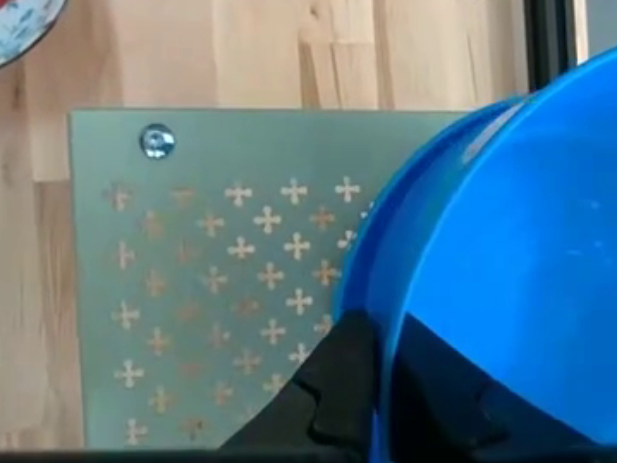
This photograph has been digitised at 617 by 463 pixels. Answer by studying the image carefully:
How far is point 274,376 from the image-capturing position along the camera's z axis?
0.531 feet

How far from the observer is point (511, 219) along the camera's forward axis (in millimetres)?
139

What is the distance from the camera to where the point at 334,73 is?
0.31 meters

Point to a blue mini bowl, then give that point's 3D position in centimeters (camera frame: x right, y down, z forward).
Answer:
[592, 234], at (7.5, 0.1, 14.4)

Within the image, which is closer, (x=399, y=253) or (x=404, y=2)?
(x=399, y=253)

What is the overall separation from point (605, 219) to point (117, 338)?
0.13m

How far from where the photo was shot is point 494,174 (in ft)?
0.44

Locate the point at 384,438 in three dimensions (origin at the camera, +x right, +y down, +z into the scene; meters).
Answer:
(0.012, 0.034, 0.091)

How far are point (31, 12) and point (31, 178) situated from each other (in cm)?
7.7

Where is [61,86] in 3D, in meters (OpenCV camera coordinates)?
(-0.123, -0.072, 0.279)

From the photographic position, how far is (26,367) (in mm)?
274

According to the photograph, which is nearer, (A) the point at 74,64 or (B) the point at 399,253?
(B) the point at 399,253

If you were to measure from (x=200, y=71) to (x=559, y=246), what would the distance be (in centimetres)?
21.4

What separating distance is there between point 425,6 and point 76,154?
0.25 meters

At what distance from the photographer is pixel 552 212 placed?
141 mm

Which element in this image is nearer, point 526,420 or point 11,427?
point 526,420

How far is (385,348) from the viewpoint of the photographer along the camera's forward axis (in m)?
0.09

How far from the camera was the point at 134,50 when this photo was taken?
0.944ft
